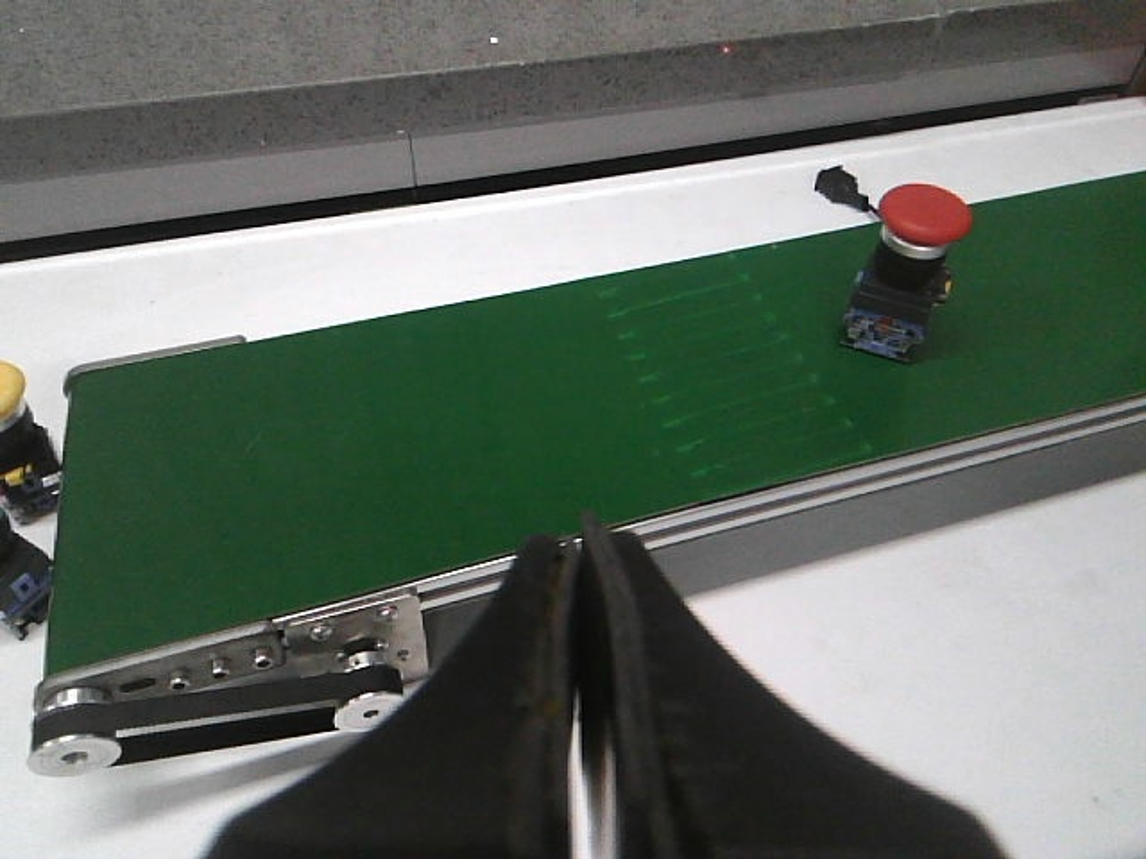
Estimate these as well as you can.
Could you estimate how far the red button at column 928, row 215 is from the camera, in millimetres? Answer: ~365 millimetres
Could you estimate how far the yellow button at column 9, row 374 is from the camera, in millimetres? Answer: ~391 millimetres
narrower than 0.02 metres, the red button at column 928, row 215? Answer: nope
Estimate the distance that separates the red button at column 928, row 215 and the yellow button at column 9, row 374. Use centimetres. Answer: ~40 centimetres
